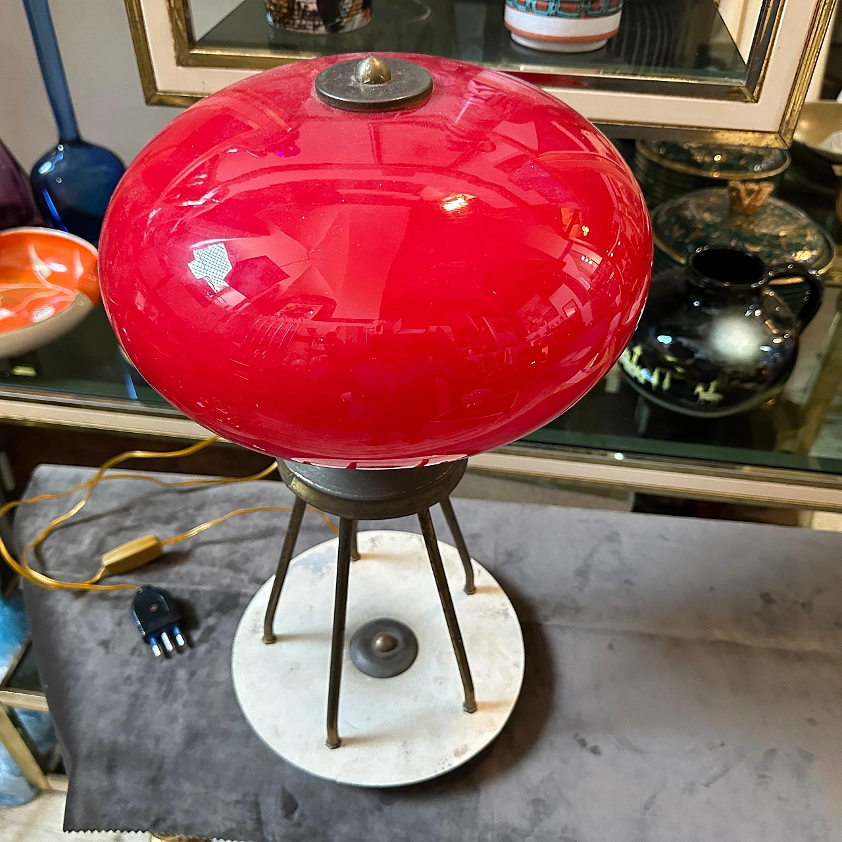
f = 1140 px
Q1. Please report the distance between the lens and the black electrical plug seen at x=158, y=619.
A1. Close to 86.0 cm.

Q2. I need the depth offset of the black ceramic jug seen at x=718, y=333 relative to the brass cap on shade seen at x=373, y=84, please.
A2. Close to 25.3 cm.

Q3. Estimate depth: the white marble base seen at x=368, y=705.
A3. Depth: 81.0 cm.

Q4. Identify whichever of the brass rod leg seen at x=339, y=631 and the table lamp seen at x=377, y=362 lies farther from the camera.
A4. Looks like the brass rod leg.

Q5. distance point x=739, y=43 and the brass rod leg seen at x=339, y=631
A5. approx 50.7 cm

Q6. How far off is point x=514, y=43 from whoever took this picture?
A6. It's 86.6 cm away.

